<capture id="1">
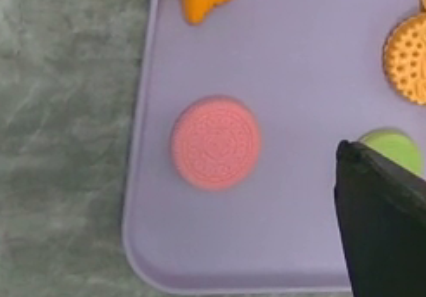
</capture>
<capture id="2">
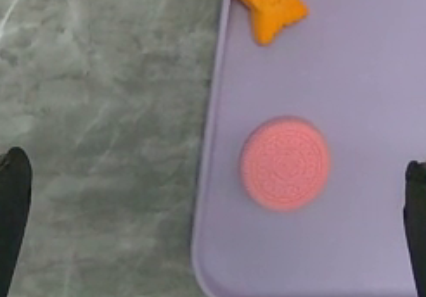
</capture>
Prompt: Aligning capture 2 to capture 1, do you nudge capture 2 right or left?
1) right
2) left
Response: 2

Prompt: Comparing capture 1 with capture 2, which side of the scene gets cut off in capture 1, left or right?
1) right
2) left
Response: 2

